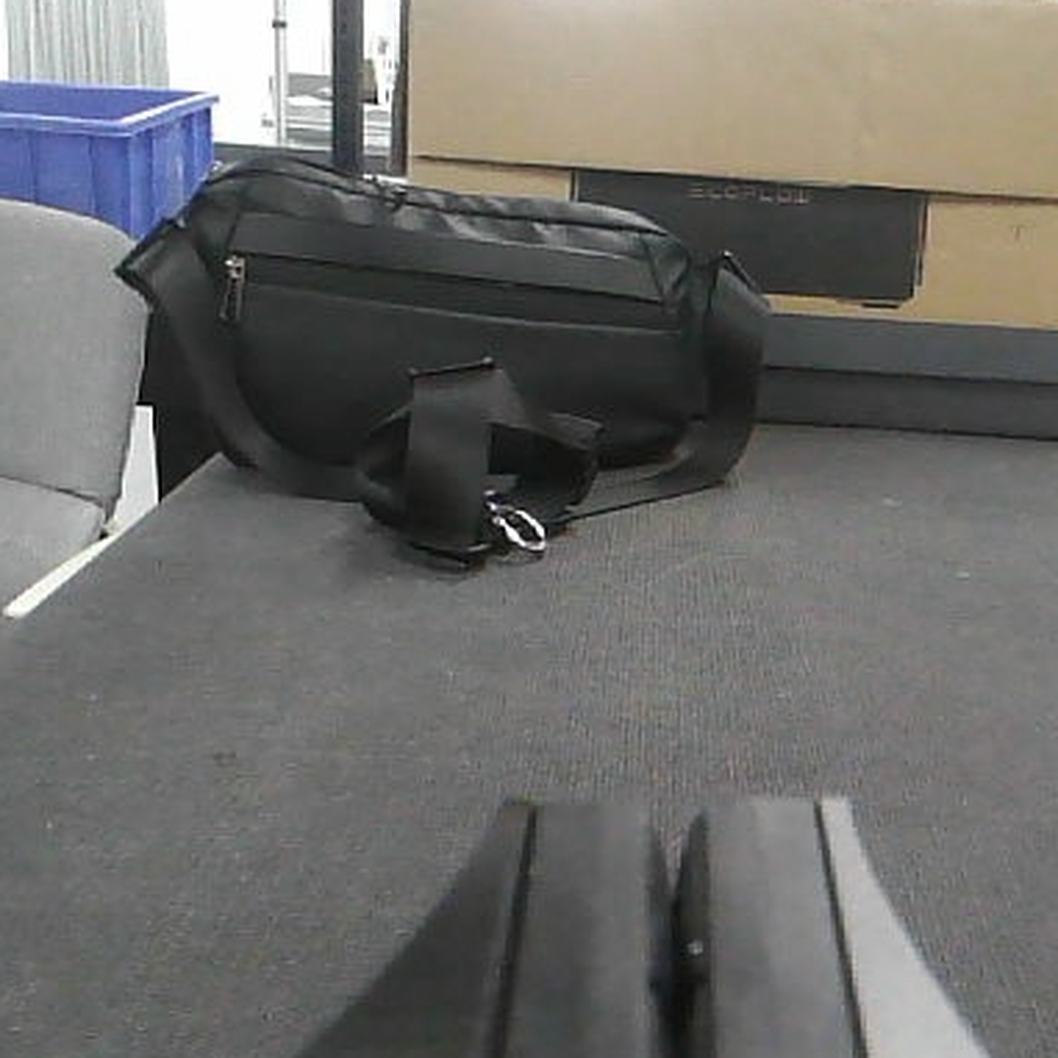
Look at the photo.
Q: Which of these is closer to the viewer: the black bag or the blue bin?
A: black bag
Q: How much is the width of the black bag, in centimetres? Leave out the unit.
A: 32.4
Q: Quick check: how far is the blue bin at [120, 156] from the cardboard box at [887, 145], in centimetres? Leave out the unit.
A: 88.4
